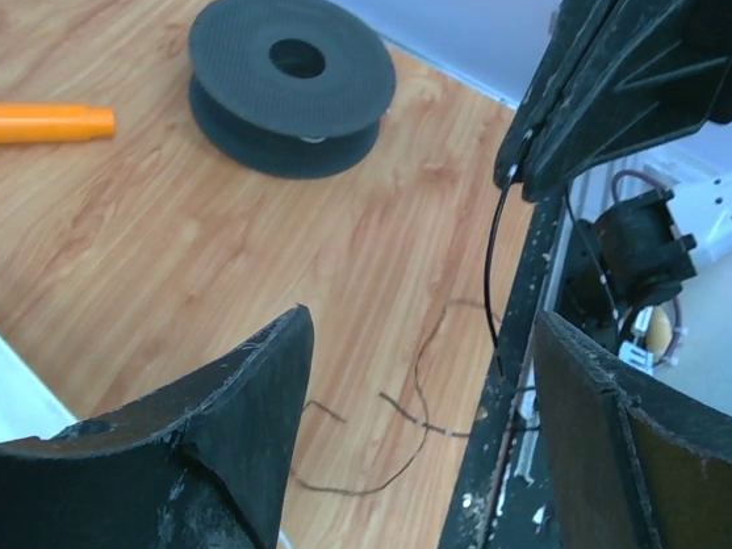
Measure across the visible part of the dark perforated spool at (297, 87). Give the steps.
Physical span ~ 18.2 cm
Edges: (190, 46), (379, 119)
Span in pixels = sqrt((379 - 190)**2 + (119 - 46)**2) = 203 px
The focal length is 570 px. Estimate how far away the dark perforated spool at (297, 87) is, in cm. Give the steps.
Depth = focal length * physical span / span in pixels = 570 * 18.2 / 203 = 51.1 cm
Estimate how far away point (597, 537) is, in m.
0.094
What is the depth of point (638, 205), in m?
0.491
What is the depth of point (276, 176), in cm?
55.2
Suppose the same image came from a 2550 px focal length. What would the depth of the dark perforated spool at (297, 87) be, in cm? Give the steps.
Depth = focal length * physical span / span in pixels = 2550 * 18.2 / 203 = 228.6 cm
